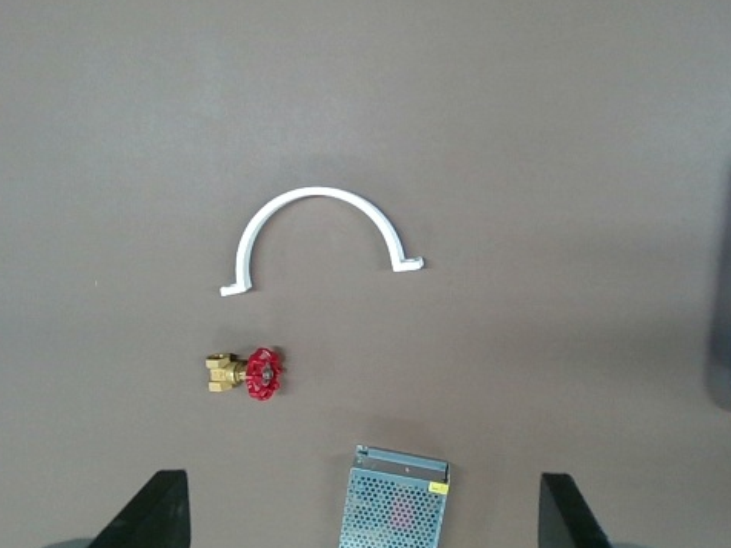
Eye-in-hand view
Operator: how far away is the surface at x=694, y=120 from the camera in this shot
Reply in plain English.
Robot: The depth of the surface at x=694, y=120 is 53.1 centimetres.
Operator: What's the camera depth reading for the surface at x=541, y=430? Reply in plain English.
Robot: By my estimate, the surface at x=541, y=430 is 59.5 centimetres from the camera.
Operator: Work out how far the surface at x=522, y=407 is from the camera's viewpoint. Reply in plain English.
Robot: The depth at the surface at x=522, y=407 is 59.4 centimetres.
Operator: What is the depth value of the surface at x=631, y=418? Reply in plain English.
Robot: By my estimate, the surface at x=631, y=418 is 58.1 centimetres from the camera.
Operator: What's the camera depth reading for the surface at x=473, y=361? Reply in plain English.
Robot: The depth of the surface at x=473, y=361 is 59.3 centimetres.
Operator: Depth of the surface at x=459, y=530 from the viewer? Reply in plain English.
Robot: The surface at x=459, y=530 is at a depth of 62.3 centimetres.
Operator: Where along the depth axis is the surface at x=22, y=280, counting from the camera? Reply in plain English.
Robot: The distance between the lens and the surface at x=22, y=280 is 64.5 centimetres.
